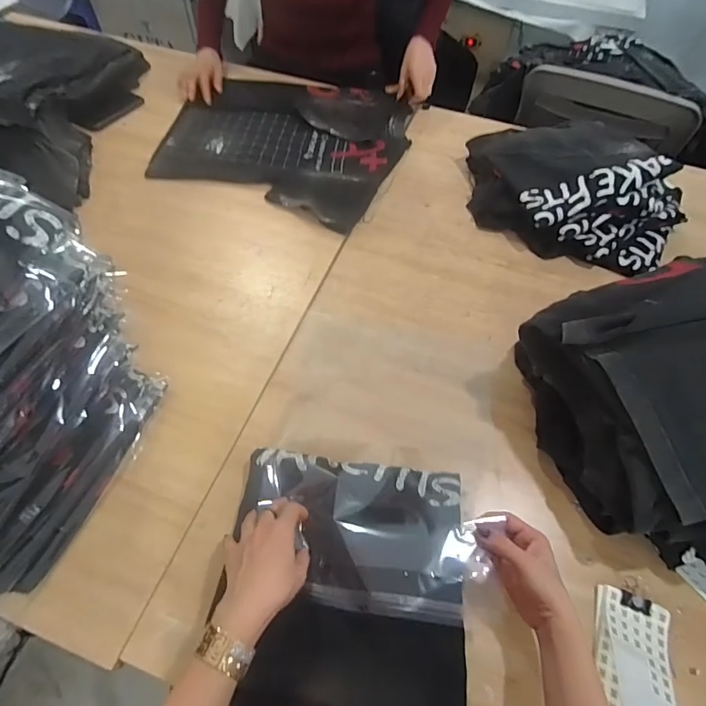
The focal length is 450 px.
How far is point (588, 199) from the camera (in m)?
0.777
